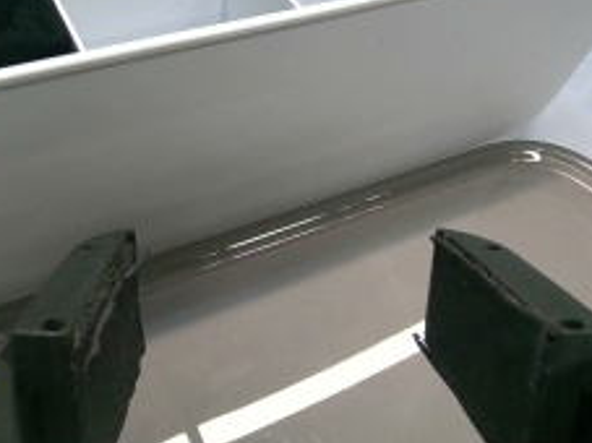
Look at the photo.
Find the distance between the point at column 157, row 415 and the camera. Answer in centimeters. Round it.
14 centimeters, roughly.
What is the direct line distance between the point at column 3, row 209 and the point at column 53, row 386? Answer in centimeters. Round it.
It's about 6 centimeters.
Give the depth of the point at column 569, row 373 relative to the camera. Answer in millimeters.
72 millimeters from the camera.
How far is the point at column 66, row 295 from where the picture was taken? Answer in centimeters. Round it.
7 centimeters from the camera.
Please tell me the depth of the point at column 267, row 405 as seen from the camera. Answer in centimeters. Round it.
Close to 14 centimeters.
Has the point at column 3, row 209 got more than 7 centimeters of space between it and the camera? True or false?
true
